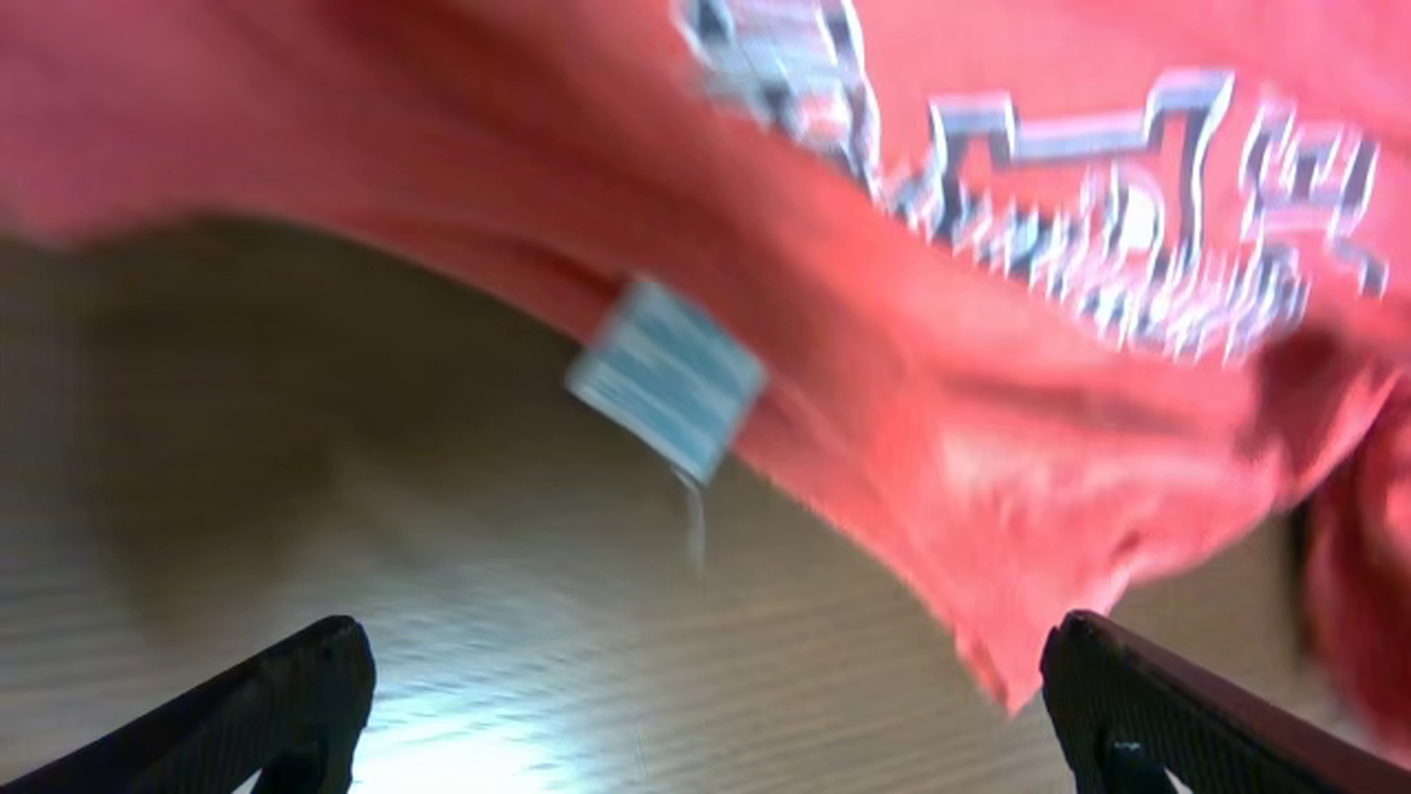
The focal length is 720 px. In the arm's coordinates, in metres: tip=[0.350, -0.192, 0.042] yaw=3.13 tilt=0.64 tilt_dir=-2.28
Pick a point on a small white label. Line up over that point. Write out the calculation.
Small white label: pixel (666, 376)
Where the gripper would land: (588, 570)
Offset right in the picture ≈ 0.016 m
Offset up in the picture ≈ 0.040 m
Picture right, in the arm's axes = (cos(yaw), sin(yaw)) = (cos(3.13), sin(3.13)) = (-1.000, 0.012)
Picture up, in the arm's axes = (-sin(yaw), cos(yaw)) = (-0.012, -1.000)
Move = offset right * picture right + offset up * picture up = 0.016 * (-1.000, 0.012) + 0.040 * (-0.012, -1.000) = (-0.016, -0.040) m
Target = tip + move = (0.350, -0.192) + (-0.016, -0.040) = (0.334, -0.232) m
Length of the move = sqrt((-0.016)^2 + (-0.040)^2) = 0.043 m
Already lined up (within 0.02 m)? 0.043 >= 0.02, so no
